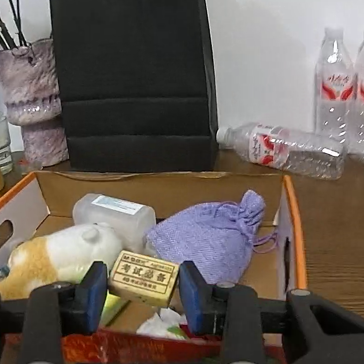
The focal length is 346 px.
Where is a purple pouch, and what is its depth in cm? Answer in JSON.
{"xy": [204, 239], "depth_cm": 31.2}
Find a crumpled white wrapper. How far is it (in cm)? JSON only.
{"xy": [162, 322], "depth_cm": 26.2}
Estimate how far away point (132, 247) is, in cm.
34.9
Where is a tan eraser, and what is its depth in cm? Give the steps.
Pixel: (145, 278)
Edges: (138, 302), (149, 256)
Size in pixels = √((149 − 138)² + (302 − 256)²) = 47 px
Actual size ≈ 1.8 cm
Distance from the camera = focal length × actual size ÷ size in pixels = 346 × 1.8 ÷ 47 = 13.3 cm
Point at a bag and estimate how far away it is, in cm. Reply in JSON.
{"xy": [132, 62], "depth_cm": 50.7}
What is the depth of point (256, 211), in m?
0.35
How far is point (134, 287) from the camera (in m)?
0.13
